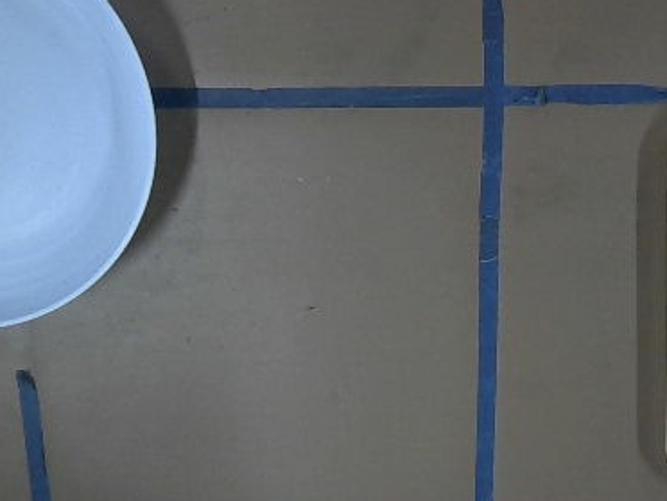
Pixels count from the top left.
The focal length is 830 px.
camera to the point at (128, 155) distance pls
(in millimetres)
Roughly 418 mm

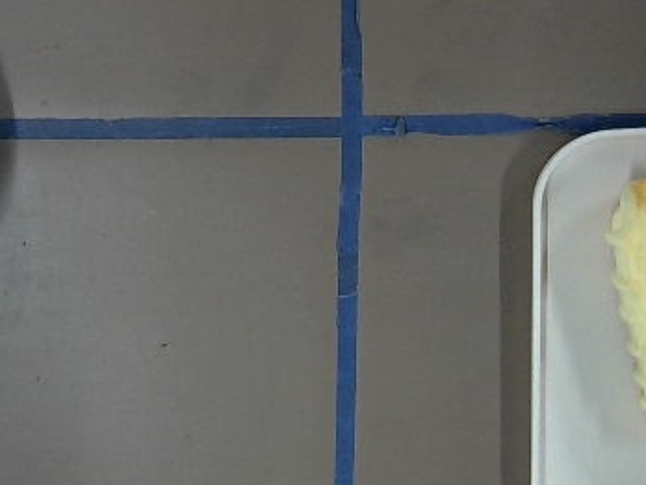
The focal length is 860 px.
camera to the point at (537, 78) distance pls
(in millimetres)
Roughly 422 mm

